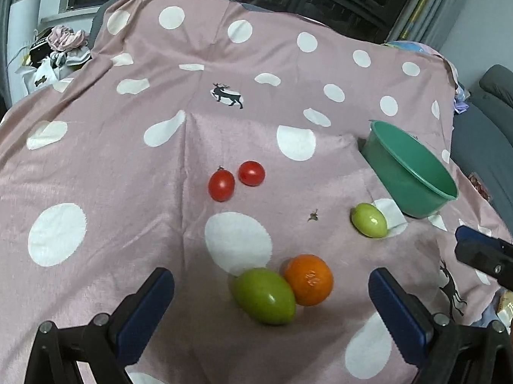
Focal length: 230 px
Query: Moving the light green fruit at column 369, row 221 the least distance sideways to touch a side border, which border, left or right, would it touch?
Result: right
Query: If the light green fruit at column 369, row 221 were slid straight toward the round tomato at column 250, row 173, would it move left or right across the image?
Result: left
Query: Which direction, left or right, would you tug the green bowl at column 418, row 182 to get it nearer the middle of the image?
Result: left
